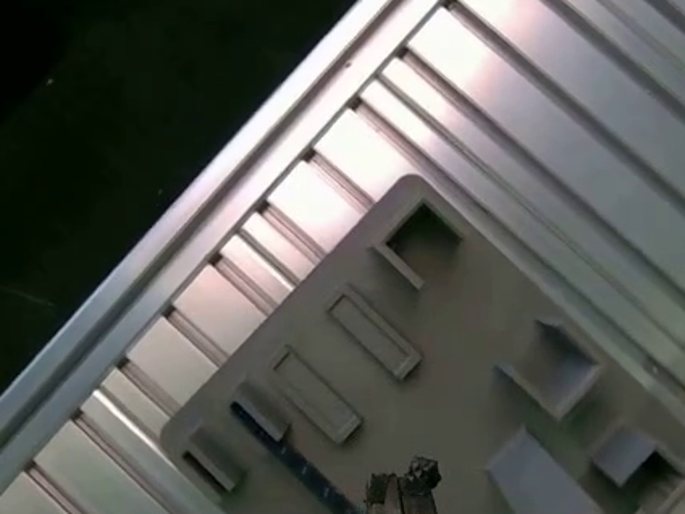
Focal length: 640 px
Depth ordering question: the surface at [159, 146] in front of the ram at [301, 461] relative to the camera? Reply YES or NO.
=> NO
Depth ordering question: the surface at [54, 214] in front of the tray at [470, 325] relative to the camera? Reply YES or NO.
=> NO
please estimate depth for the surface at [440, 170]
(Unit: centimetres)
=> Maybe 36.1 centimetres.
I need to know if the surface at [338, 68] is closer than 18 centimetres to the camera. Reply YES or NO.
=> NO
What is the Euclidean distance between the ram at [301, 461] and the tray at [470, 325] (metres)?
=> ~0.116 metres
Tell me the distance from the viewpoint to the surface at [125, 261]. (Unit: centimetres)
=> Estimated at 36.8 centimetres.
